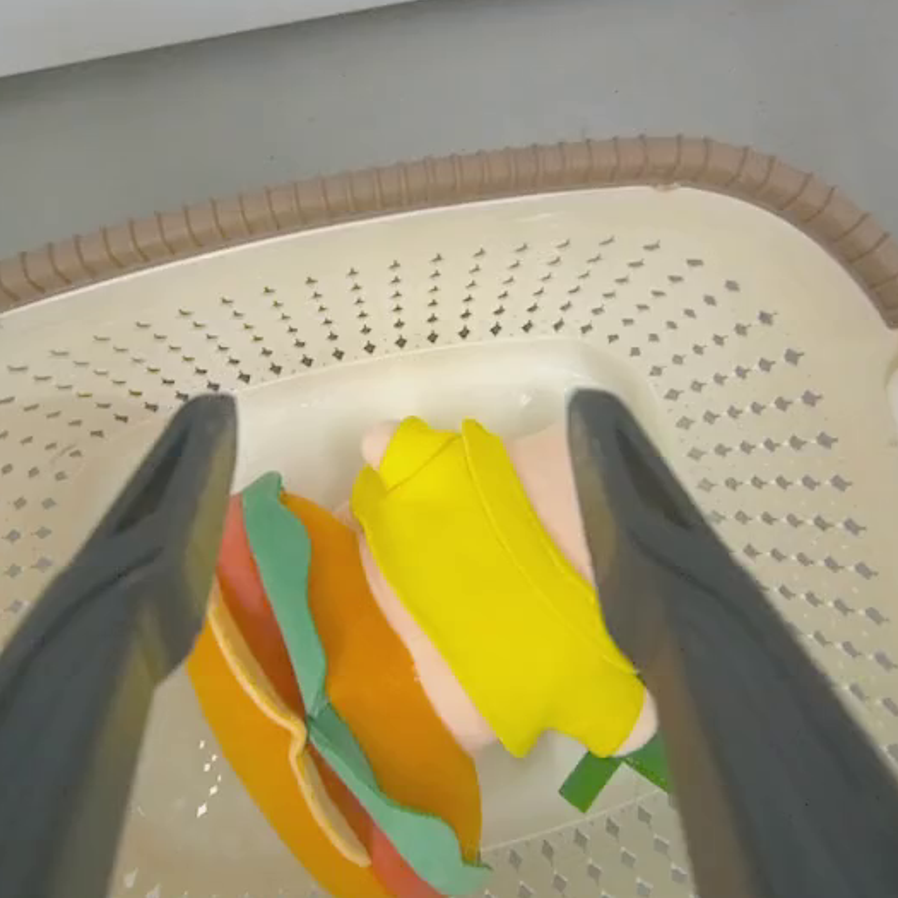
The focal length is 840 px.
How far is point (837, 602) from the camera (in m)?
0.26
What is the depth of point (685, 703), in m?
0.07
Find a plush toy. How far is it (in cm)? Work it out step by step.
Location: (401, 647)
Edge pixels: (354, 484), (482, 879)
Span in pixels = √((482 − 354)² + (879 − 484)²) = 415 px
Physical span ≈ 12.6 cm
Distance from the camera = focal length × physical span / span in pixels = 840 × 12.6 / 415 = 25.5 cm
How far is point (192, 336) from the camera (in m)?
0.28
